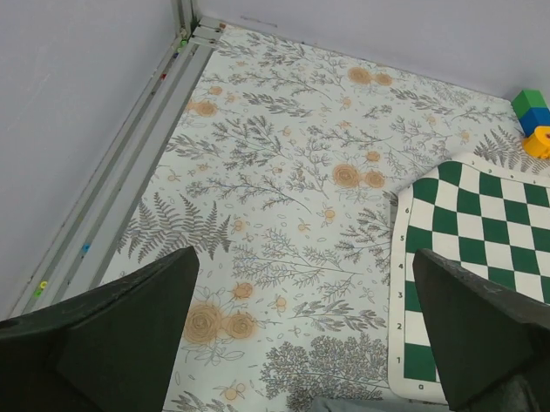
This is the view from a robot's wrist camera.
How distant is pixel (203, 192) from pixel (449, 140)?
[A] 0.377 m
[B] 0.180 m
[A]
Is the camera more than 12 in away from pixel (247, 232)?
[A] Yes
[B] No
[A]
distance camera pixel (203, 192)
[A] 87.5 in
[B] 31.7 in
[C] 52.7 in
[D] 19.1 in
[D]
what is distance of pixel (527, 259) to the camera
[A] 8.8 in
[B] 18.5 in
[B]
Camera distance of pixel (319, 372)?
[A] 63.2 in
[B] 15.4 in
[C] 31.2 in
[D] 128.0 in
[B]
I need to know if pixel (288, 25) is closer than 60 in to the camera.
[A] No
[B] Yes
[B]
